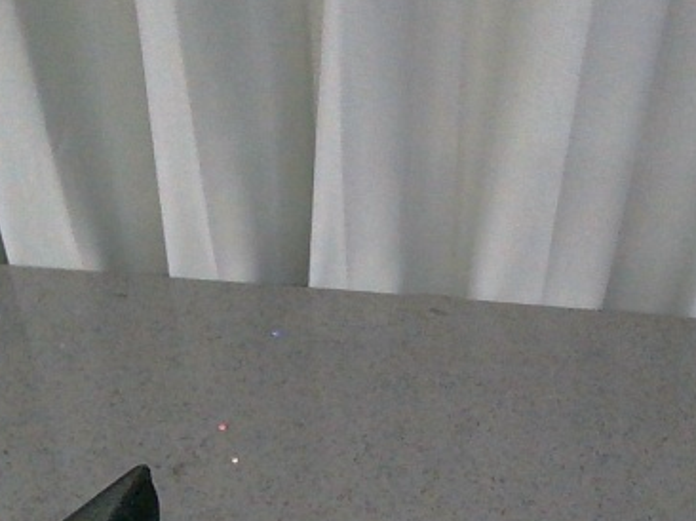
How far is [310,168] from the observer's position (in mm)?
682

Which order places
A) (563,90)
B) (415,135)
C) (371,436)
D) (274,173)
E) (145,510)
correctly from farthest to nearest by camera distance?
(274,173) → (415,135) → (563,90) → (371,436) → (145,510)

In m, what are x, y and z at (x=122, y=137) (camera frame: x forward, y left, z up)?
(0.690, 0.196, 0.105)

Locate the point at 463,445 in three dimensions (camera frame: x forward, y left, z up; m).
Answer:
(0.507, -0.079, -0.127)

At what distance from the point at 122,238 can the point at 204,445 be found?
303mm

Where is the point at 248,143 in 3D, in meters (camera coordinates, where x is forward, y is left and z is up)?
(0.665, 0.084, 0.098)

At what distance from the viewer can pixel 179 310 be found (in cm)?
69.0

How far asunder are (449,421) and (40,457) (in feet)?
0.912

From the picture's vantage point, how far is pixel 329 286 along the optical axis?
720mm

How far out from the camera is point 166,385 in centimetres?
57.9

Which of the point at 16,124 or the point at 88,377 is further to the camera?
the point at 16,124

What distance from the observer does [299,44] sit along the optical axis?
636 mm

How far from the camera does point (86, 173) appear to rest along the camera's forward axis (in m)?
0.701

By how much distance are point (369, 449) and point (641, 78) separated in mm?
344

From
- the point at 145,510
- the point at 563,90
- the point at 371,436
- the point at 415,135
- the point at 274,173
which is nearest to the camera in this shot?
the point at 145,510

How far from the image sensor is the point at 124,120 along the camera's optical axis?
679 mm

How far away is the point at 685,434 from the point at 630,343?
12.5 centimetres

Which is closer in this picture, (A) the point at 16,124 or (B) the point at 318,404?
(B) the point at 318,404

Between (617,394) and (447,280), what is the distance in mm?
207

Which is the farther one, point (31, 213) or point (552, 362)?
point (31, 213)

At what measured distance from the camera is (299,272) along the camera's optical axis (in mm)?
747

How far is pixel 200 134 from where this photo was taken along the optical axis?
2.076 feet

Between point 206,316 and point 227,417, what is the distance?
6.08 inches
